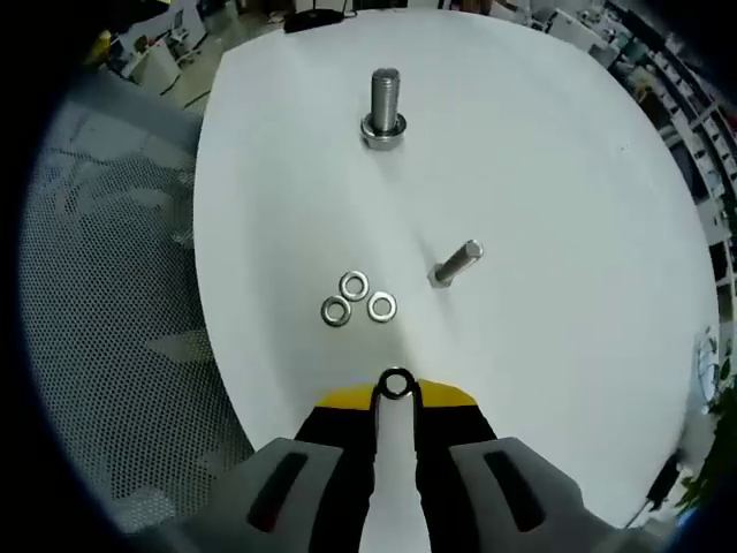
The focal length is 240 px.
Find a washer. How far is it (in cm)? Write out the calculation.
Pixel: (354, 275)
Opposite edges: (343, 296), (364, 275)
Apparent size = √((364 - 343)² + (296 - 275)²) = 30 px
Physical size ≈ 2.0 cm
Depth = focal length × physical size / apparent size = 240 × 2.0 / 30 = 16.0 cm
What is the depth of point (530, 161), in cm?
19.1
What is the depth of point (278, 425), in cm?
13.7
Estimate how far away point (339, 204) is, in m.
0.171
